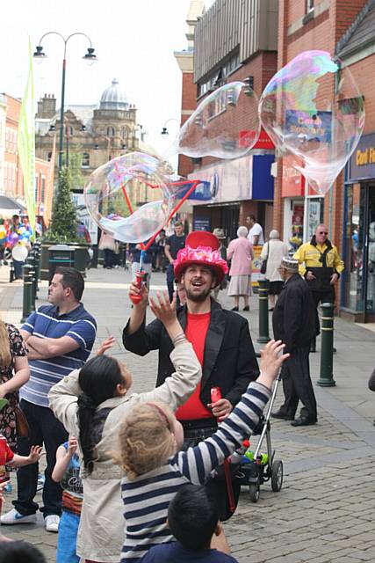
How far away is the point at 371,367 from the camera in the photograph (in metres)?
14.6

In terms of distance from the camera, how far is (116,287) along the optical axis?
3122cm

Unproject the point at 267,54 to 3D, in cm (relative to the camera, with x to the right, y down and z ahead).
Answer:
(259, -734, 3388)

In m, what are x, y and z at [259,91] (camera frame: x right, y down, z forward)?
(2.36, -6.22, 34.19)

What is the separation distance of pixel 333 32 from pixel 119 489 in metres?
20.1

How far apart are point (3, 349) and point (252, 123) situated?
45.8ft

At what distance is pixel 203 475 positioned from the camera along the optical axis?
4156 millimetres

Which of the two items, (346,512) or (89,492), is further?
(346,512)

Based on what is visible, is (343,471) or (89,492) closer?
(89,492)

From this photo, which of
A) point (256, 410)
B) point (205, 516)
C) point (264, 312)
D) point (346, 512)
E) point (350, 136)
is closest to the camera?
point (205, 516)

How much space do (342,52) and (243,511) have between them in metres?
16.3

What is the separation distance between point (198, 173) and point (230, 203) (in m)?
6.42

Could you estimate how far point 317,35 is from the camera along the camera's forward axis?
2509 centimetres

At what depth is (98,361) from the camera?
15.9 ft

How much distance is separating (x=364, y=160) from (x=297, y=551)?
569 inches

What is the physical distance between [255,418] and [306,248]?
12.2 metres

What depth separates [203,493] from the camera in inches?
141

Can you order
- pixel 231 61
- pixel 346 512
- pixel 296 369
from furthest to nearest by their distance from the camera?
pixel 231 61 > pixel 296 369 > pixel 346 512

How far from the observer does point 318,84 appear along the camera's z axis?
1492 centimetres

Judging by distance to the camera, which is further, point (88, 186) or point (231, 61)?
point (231, 61)

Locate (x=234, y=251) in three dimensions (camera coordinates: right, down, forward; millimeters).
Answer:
(1058, -676, 23297)

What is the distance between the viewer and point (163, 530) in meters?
4.10

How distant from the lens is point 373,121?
66.8 ft
